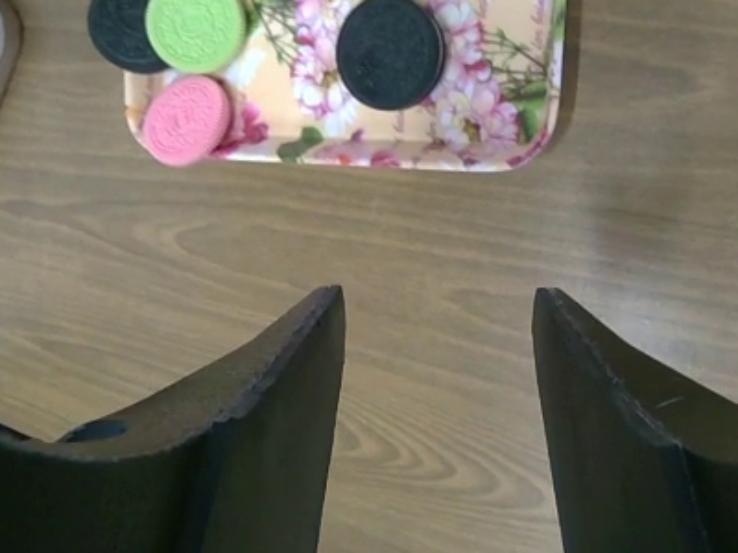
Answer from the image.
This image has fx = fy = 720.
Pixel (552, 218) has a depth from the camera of 27.8 cm.
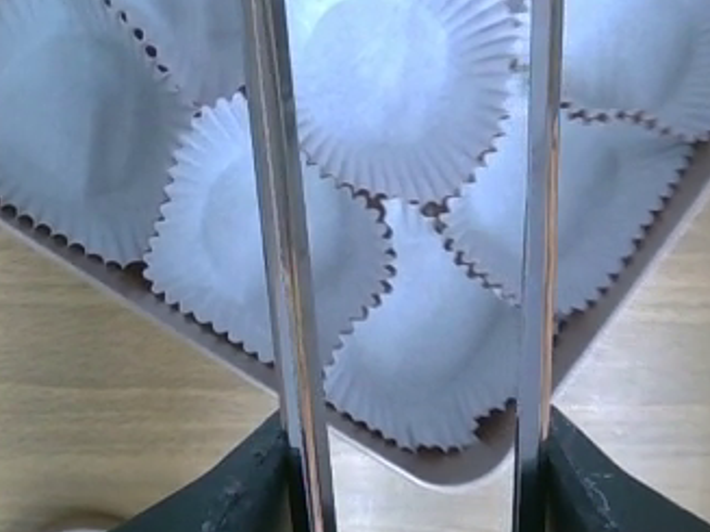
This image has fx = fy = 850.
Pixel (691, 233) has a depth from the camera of 28.9 cm.
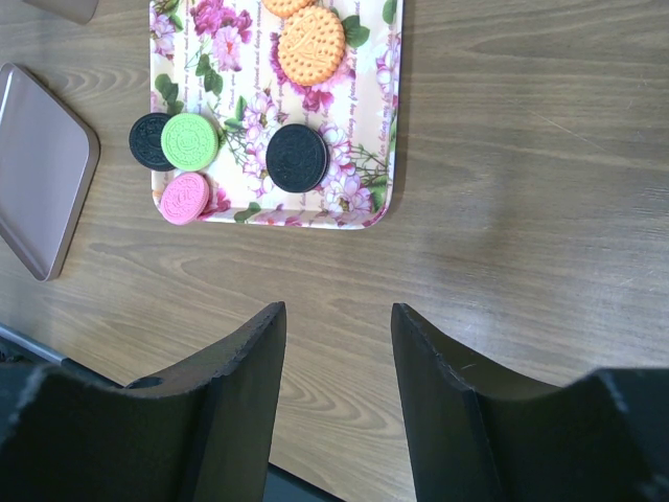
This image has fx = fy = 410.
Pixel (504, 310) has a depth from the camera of 23.8 cm.
